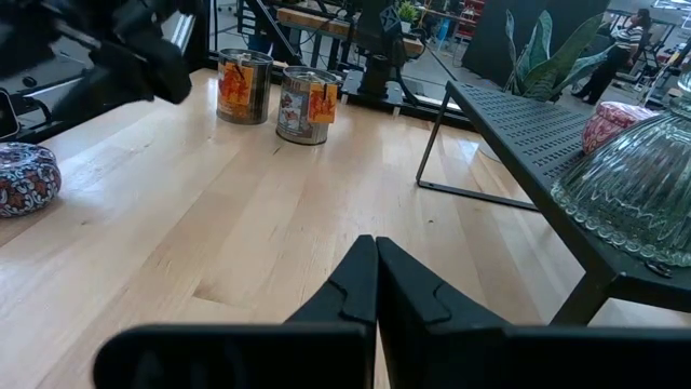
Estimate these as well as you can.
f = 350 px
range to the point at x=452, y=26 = 290.9 centimeters
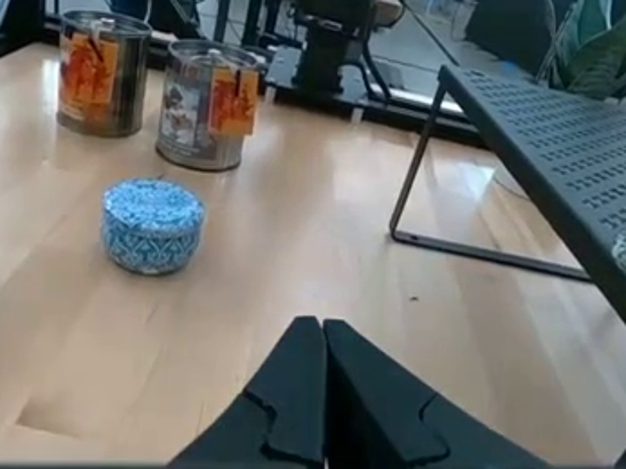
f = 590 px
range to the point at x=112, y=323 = 30.3 centimeters
